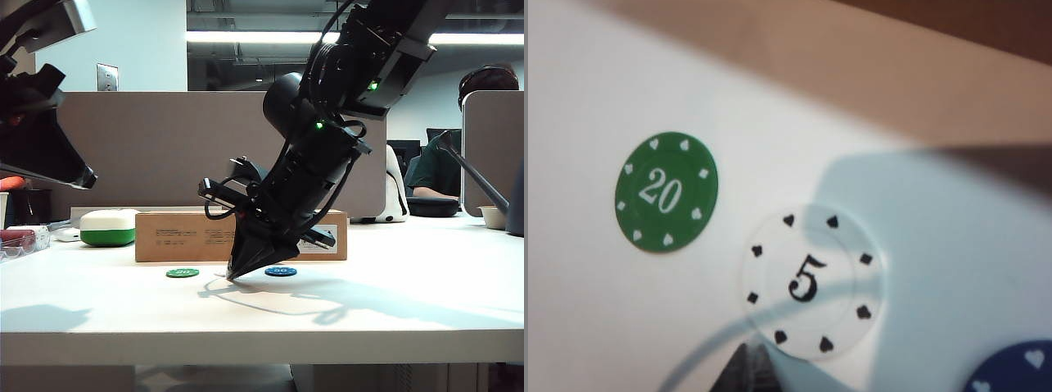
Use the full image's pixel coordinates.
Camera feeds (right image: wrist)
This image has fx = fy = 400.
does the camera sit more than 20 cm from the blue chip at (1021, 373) no
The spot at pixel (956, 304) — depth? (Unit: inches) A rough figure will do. 4 in
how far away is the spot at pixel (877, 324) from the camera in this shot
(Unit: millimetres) 96 mm
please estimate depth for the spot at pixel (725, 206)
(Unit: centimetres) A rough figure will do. 12 cm
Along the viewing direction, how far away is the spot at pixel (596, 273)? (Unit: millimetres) 133 mm
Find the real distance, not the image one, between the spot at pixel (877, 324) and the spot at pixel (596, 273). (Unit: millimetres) 93 mm
